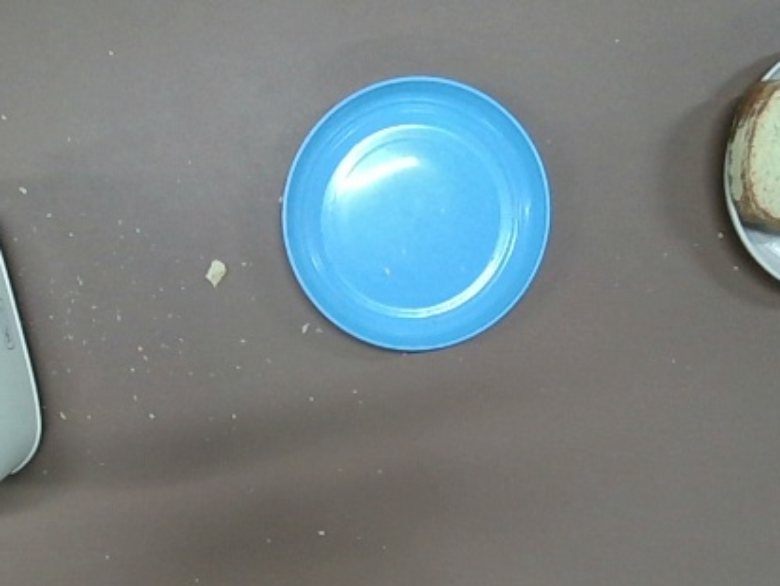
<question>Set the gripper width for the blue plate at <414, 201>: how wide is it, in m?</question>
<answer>0.197</answer>
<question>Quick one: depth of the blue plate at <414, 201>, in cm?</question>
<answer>55.2</answer>
